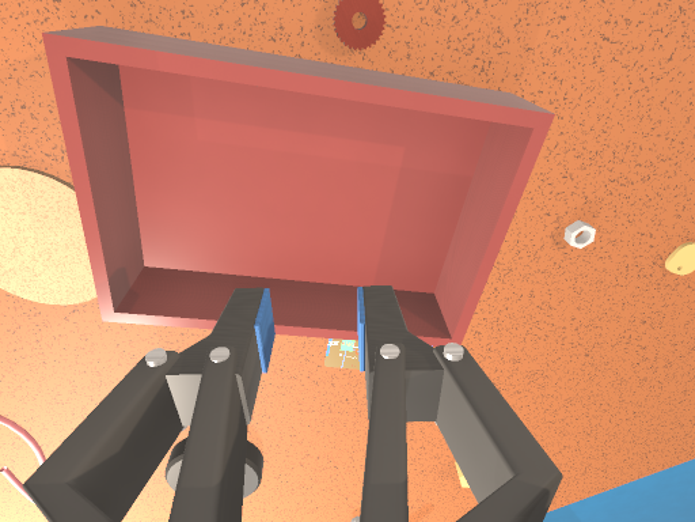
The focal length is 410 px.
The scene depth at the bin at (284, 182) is 25.1 cm.
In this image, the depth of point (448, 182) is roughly 25.7 cm.
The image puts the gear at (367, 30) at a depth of 20.4 cm.
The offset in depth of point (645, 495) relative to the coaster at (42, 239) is 185.8 cm.
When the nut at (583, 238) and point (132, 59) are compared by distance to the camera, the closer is point (132, 59).
